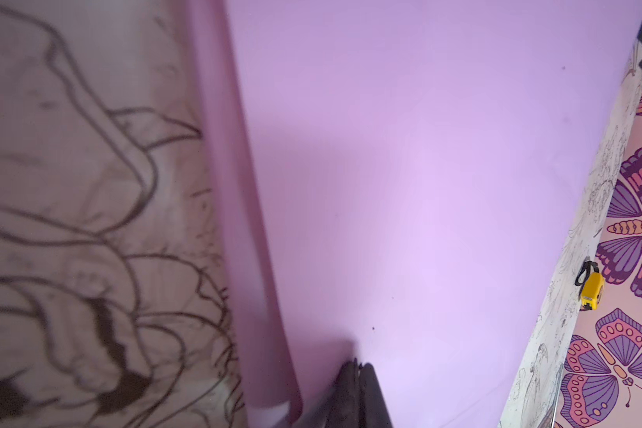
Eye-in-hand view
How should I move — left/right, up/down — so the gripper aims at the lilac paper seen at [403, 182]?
15 millimeters right, 63 millimeters up
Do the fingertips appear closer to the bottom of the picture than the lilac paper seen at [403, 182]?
yes
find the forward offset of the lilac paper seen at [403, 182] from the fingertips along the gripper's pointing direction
16 millimeters
